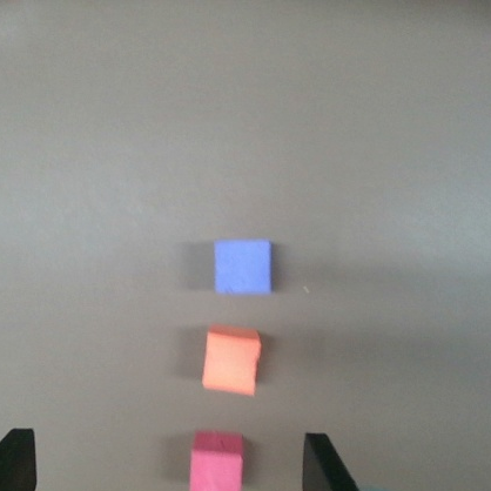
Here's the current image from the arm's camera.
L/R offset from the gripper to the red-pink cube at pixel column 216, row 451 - 3.1 centimeters right
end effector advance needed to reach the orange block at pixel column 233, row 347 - 36.5 centimeters
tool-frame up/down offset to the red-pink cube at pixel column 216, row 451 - 16.8 centimeters down
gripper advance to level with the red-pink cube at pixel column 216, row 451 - 36.8 centimeters
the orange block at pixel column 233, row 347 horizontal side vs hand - Right
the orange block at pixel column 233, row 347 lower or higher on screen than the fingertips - Higher
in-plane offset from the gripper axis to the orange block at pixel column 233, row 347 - 5.0 centimeters right / 4.0 centimeters down
